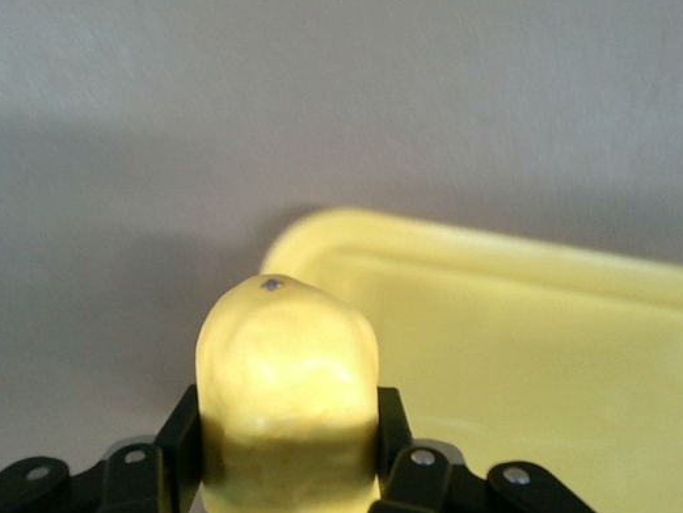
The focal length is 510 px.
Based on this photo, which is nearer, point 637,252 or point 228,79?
point 228,79

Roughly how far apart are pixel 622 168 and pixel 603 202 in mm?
15

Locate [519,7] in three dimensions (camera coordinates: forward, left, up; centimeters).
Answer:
(18.5, -6.6, 9.2)

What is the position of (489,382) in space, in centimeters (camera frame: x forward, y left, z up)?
(22.0, -6.3, -5.4)

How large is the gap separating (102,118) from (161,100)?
2.4cm

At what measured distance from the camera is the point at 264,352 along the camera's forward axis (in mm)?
130

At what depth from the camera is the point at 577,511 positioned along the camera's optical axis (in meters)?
0.099

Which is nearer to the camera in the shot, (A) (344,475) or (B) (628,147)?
(A) (344,475)

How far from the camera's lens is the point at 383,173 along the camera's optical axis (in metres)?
0.192

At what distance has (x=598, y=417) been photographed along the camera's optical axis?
227mm

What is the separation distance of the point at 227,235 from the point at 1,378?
0.115 metres

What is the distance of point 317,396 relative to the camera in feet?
0.432

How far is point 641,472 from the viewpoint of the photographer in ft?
0.766

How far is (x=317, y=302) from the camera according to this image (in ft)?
0.454

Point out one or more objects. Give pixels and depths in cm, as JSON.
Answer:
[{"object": "yellow potato", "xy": [285, 382], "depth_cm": 13.0}]

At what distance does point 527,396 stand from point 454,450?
0.097 m

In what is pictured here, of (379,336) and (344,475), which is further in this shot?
(379,336)

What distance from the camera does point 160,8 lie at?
179mm
